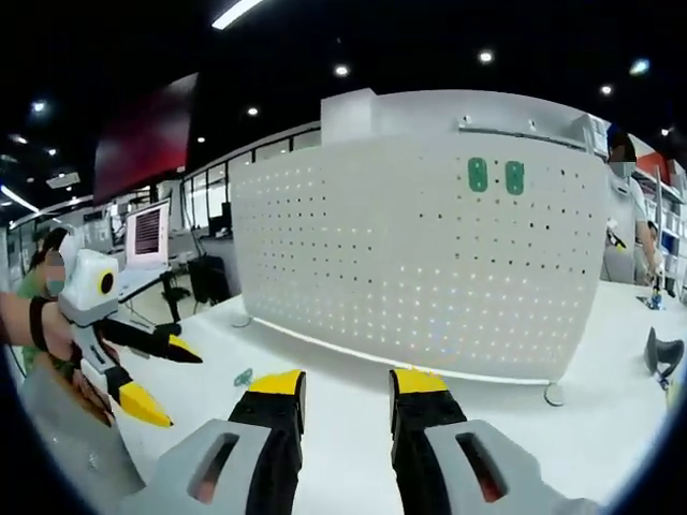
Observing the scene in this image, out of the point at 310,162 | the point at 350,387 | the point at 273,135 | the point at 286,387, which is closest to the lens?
the point at 286,387

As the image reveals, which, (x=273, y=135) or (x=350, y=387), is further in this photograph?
(x=273, y=135)

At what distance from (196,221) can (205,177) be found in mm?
1224

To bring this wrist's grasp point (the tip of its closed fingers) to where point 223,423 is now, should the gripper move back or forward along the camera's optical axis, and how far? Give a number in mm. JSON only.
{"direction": "back", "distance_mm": 76}

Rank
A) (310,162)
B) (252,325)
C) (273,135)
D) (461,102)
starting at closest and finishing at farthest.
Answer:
(310,162), (252,325), (461,102), (273,135)

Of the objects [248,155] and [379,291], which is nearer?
[379,291]

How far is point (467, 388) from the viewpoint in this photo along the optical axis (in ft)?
0.940

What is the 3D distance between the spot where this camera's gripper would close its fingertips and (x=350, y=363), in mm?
284

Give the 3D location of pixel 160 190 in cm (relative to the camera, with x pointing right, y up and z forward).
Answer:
(-496.6, 198.9, 426.9)

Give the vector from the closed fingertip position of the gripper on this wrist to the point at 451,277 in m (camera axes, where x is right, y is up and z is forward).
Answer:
(0.133, 0.038, 0.165)

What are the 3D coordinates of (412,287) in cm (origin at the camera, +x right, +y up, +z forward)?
(9.6, -3.2, 32.4)

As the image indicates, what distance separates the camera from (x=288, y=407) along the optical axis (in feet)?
0.223

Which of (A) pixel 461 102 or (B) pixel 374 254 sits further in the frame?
(A) pixel 461 102

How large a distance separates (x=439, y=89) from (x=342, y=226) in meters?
2.977

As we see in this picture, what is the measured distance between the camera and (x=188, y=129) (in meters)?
0.448

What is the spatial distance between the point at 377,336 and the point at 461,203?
251mm

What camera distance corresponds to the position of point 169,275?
600 mm

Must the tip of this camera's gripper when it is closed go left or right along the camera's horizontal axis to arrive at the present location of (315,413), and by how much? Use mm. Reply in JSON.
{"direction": "left", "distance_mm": 57}

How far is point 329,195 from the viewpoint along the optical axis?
351 mm

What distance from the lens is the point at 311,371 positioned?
36.2cm

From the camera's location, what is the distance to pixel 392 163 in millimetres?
291

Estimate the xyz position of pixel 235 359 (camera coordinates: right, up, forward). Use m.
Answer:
(-0.218, -0.186, 0.379)

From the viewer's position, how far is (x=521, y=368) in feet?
0.857

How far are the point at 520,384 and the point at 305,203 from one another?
1.609 feet

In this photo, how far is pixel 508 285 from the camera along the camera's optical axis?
0.254m

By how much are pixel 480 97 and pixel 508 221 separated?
9.619ft

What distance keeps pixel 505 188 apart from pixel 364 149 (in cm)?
20.5
